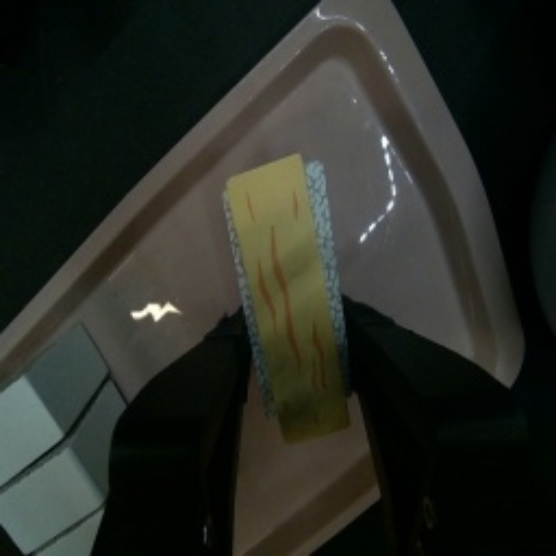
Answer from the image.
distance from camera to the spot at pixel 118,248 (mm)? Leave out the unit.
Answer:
135
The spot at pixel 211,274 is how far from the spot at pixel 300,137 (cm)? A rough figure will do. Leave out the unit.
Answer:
6
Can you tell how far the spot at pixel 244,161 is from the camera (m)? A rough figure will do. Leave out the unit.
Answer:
0.14
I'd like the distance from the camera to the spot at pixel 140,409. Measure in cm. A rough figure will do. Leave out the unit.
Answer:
8
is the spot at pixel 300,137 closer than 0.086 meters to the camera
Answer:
No.
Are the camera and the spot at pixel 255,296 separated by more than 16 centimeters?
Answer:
No.
